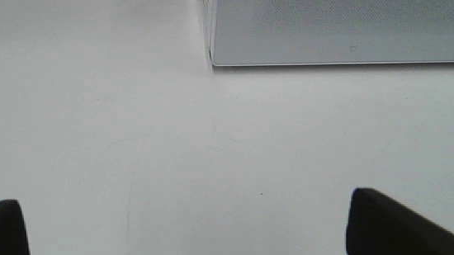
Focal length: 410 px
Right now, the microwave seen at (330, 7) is 41.9 centimeters from the gripper tips.
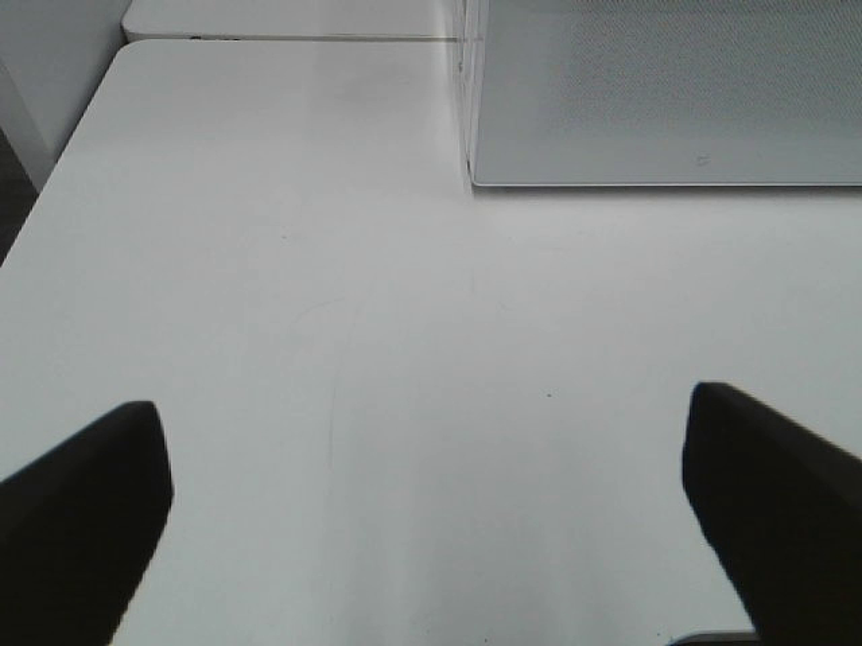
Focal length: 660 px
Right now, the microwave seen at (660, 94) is 41.7 centimeters from the gripper tips.
